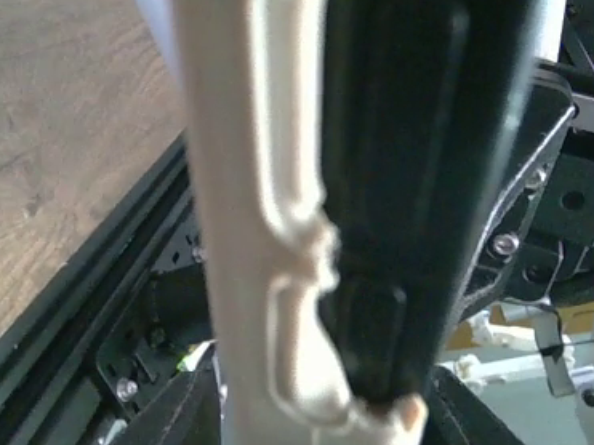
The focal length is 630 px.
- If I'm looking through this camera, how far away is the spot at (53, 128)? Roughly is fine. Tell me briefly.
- Measured from the camera, the spot at (53, 128) is 18 inches away.
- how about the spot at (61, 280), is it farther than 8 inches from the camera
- yes
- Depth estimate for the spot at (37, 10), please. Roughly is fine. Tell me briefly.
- The spot at (37, 10) lies at roughly 19 inches from the camera.
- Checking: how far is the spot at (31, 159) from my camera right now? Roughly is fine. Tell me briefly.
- Relative to the camera, the spot at (31, 159) sits at a depth of 17 inches.
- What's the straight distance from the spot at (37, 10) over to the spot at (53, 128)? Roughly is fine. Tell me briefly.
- Measured in 3D, the distance from the spot at (37, 10) to the spot at (53, 128) is 4 inches.
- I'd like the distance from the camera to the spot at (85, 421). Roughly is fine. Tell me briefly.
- The camera is separated from the spot at (85, 421) by 16 inches.
